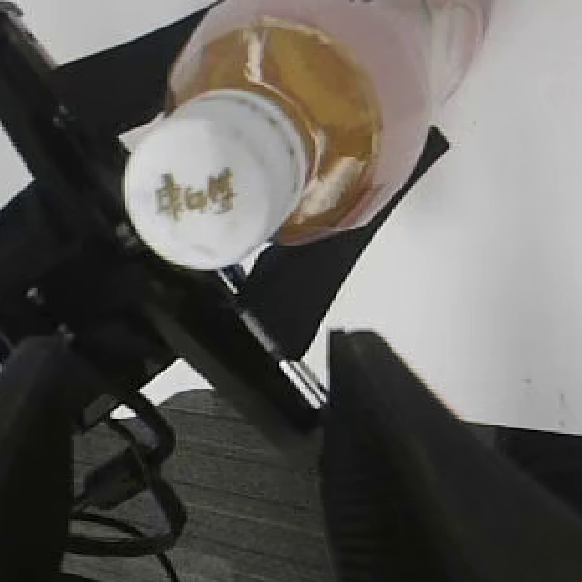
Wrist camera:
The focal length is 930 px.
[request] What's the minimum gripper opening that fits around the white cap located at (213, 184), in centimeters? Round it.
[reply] 3 centimeters
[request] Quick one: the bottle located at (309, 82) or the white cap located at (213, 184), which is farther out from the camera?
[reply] the bottle
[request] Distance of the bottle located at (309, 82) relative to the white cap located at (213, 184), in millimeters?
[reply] 43 millimeters
